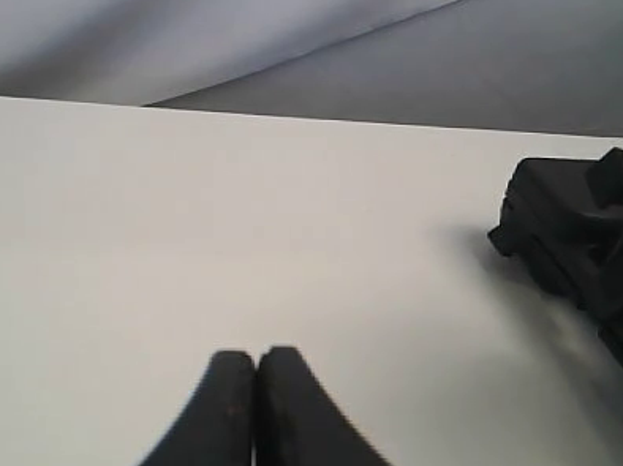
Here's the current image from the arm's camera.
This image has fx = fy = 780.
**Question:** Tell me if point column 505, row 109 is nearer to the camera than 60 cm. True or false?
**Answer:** False

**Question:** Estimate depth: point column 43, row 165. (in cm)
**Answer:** About 56.1 cm

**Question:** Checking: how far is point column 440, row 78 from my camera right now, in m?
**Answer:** About 0.994 m

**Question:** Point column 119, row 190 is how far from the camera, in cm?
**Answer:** About 54.5 cm

